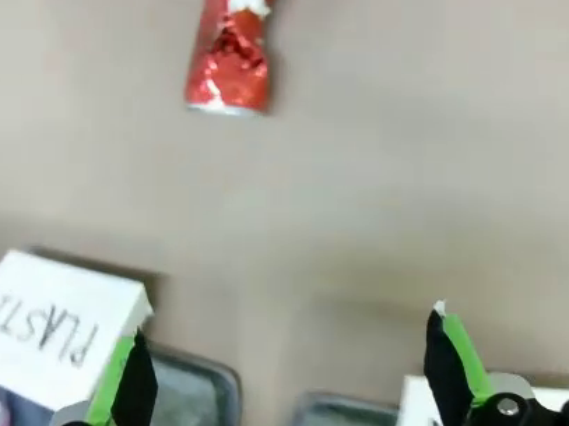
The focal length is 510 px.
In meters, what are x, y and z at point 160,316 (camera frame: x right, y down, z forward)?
(-0.088, 0.073, 0.347)

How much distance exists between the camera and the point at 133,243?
0.350 metres

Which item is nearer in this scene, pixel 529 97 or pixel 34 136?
pixel 529 97

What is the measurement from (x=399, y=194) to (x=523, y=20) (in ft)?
0.460

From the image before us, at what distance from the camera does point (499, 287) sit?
29.5cm

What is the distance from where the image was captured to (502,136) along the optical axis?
29.1cm

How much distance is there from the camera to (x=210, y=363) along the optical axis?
337mm

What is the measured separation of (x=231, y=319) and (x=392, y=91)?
0.182 m

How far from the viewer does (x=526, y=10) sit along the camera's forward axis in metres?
0.282

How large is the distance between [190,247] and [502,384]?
0.263 meters

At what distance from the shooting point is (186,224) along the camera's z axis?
13.40 inches

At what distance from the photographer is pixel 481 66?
291 millimetres

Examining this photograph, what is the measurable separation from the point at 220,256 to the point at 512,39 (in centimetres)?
23.7

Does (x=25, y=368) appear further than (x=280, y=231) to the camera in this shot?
No

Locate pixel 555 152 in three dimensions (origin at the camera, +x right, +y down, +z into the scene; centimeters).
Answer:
(16.8, -3.7, 28.3)

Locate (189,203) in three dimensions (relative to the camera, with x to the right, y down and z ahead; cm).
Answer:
(-6.4, -0.7, 34.0)

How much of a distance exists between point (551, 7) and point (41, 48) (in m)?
0.368

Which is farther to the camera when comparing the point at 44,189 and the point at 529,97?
the point at 44,189

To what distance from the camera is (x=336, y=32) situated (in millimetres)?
311

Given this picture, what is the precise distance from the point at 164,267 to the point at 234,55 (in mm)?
154

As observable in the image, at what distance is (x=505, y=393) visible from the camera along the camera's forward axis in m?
0.099
